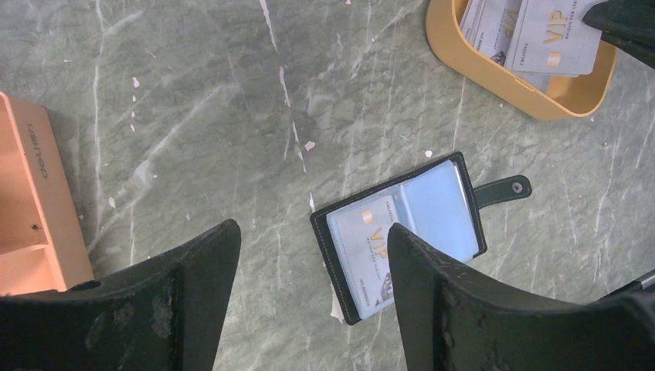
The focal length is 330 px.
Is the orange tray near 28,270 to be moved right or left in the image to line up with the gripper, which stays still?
right
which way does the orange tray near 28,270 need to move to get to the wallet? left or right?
right
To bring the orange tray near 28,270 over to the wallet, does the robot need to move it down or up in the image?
up
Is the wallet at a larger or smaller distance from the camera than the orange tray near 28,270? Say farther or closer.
farther
